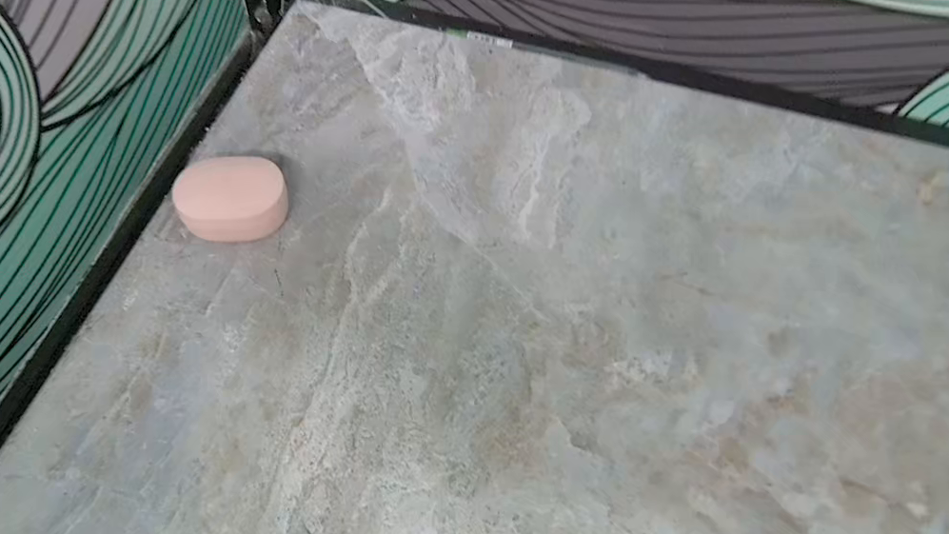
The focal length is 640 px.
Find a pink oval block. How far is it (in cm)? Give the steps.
Position in the image: (226, 192)
Edges: (173, 202), (288, 197)
Size in pixels = √((288 - 173)² + (202 - 197)²) = 115 px
True size ≈ 6.0 cm
Depth = focal length × true size / size in pixels = 640 × 6.0 / 115 = 33.4 cm
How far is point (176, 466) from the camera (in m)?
0.290
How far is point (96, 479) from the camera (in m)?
0.287
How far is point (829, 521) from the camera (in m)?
0.271
